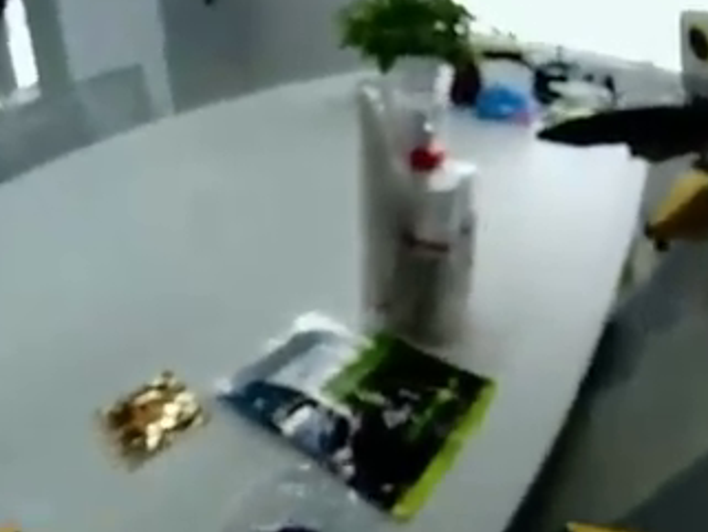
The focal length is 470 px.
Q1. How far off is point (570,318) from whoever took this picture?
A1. 36.7cm.

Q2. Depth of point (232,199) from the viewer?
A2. 60.2cm.

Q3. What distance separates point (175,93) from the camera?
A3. 323.5cm.

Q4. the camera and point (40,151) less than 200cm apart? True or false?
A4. True.

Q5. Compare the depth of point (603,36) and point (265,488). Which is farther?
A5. Point (603,36).

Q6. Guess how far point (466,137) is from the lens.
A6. 85.3cm.

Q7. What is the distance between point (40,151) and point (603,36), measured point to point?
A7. 223.9cm.

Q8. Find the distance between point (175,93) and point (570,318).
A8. 351.6cm.

